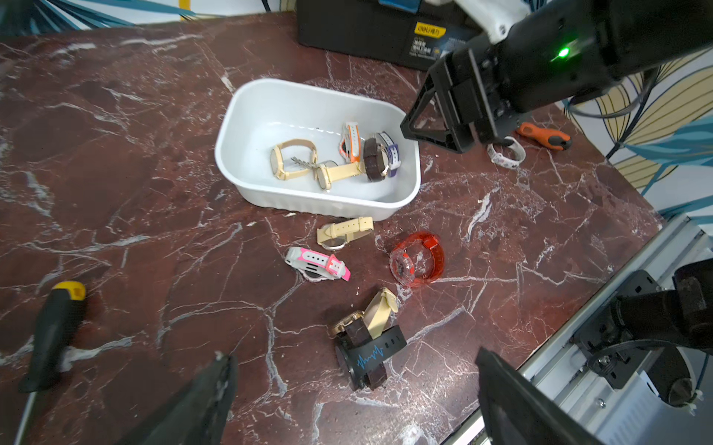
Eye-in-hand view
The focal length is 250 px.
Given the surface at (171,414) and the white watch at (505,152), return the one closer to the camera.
surface at (171,414)
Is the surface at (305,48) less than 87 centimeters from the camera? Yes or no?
yes
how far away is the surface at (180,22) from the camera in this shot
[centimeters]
44.1
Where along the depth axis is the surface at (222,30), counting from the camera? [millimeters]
452
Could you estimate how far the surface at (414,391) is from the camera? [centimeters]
28.0
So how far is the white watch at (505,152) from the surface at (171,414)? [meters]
0.550
